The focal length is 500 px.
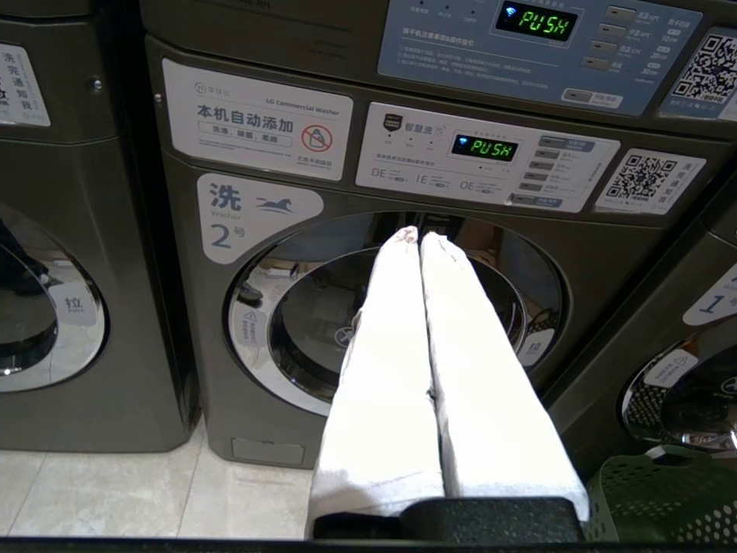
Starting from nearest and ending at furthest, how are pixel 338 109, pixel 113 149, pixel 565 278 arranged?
pixel 338 109
pixel 113 149
pixel 565 278

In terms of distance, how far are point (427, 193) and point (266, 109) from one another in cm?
20.0

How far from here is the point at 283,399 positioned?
0.95 m

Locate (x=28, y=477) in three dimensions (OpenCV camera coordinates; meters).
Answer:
(-0.750, 0.443, 1.106)

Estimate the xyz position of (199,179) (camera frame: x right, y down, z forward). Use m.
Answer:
(-0.193, -0.111, 0.580)

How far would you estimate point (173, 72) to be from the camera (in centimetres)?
49.0

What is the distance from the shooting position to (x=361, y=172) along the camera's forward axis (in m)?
0.56

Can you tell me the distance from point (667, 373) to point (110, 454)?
3.853 ft

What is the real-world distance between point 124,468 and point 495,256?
0.98 metres

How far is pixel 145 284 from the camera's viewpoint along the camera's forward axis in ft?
2.51

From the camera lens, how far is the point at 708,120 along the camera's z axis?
0.53 m

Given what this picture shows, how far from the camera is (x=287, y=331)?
83.8 centimetres

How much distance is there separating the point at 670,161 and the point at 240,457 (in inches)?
40.68

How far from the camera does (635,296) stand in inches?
31.25

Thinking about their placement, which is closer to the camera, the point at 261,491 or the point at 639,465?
the point at 639,465

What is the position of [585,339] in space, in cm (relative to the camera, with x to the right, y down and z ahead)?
(39.1, 11.2, 90.6)

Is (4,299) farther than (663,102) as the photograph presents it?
Yes

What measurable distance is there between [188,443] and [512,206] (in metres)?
0.99

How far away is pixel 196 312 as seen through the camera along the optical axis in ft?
2.57

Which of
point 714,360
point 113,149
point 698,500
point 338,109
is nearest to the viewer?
point 338,109

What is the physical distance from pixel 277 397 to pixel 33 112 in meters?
0.60

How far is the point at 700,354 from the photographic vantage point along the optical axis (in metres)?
0.82

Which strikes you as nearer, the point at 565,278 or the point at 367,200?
the point at 367,200
